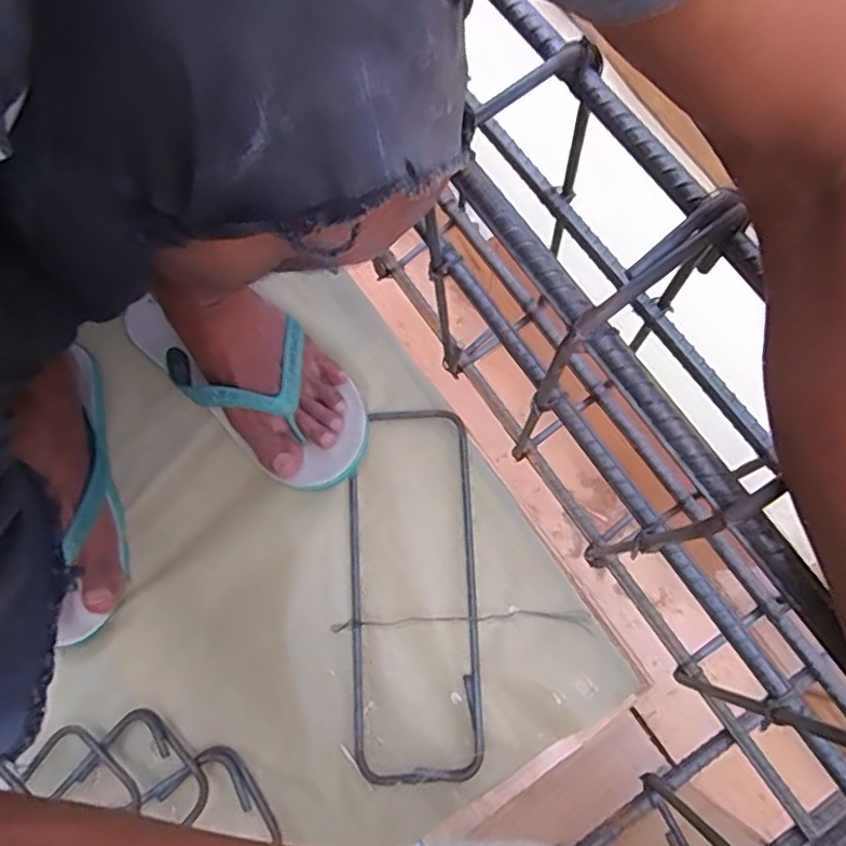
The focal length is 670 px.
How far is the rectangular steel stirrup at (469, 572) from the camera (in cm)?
56.0
